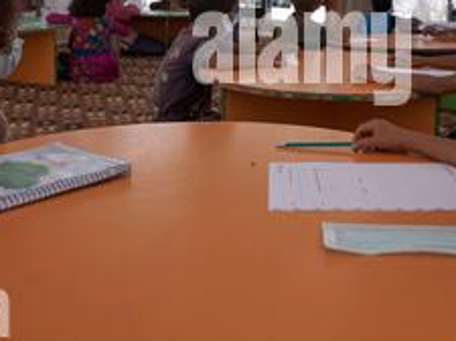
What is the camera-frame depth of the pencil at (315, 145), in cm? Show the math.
Edge pixels: (278, 145), (353, 145)
Real size across the line of sight ~ 13.2 cm
Size in the image = 353 - 278 = 75 px
Focal length ~ 670 px
Distance = focal length * real size / size in the image = 670 * 13.2 / 75 = 117.9 cm
